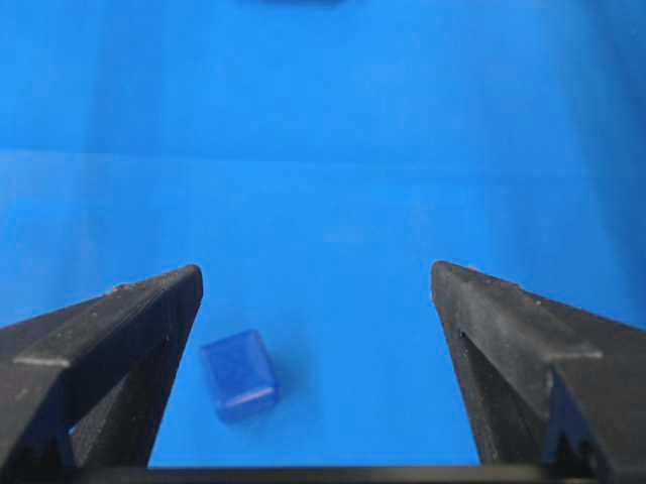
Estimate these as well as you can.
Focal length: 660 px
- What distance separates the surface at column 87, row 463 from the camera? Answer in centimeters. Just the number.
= 11.5
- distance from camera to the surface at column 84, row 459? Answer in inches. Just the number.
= 4.6
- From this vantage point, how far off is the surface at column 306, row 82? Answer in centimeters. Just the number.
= 55.7
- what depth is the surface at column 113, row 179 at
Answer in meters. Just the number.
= 0.494
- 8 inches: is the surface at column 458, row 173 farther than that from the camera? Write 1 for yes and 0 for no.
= 1
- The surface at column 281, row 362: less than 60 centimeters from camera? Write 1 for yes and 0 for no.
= 1
